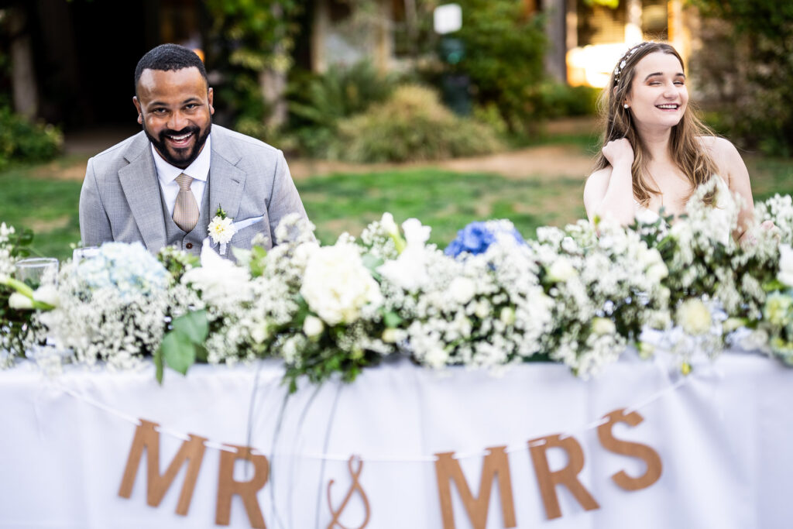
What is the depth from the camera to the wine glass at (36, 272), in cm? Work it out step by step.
Edge pixels: (15, 266), (59, 266)
True span across the line of sight ≈ 12.9 cm
Apparent span = 59 − 15 = 44 px
Focal length ≈ 760 px
Distance from the camera = focal length × true span ÷ apparent span = 760 × 12.9 ÷ 44 = 222.8 cm
